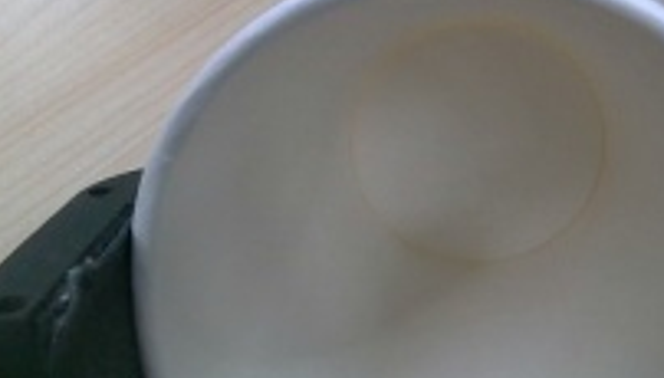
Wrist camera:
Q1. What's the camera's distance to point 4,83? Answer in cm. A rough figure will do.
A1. 26

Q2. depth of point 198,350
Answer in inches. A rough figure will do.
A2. 4

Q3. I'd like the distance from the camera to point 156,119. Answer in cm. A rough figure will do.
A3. 26

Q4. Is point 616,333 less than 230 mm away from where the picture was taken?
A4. Yes.

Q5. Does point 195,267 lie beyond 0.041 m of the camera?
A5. Yes.

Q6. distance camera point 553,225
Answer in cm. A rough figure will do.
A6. 12

